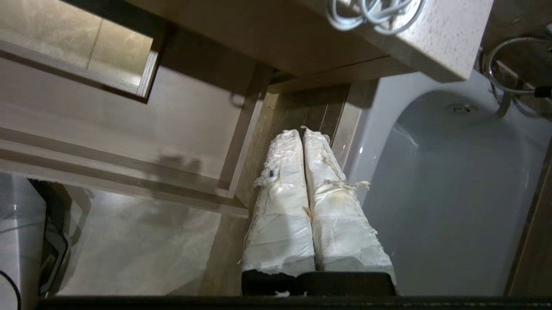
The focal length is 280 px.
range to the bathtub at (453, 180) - 92 centimetres.
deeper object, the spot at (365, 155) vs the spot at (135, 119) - The spot at (135, 119).
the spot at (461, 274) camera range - 85 centimetres.
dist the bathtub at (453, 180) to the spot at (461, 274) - 30 centimetres.
